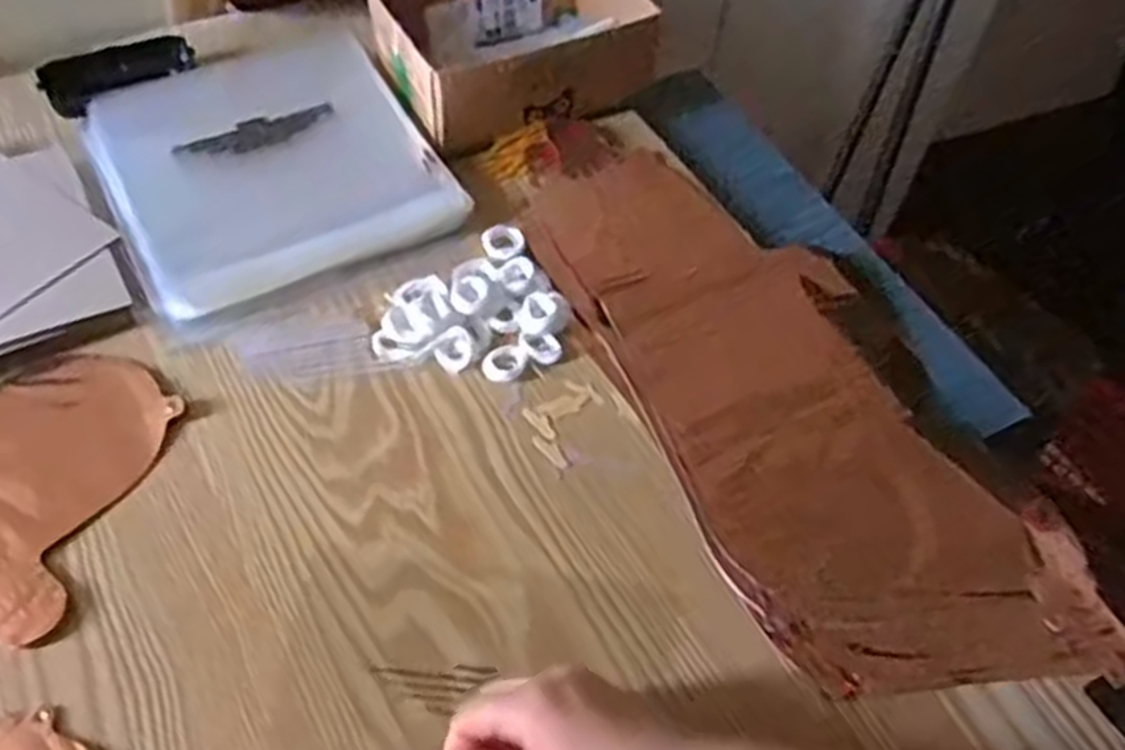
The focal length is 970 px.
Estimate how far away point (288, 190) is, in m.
0.669
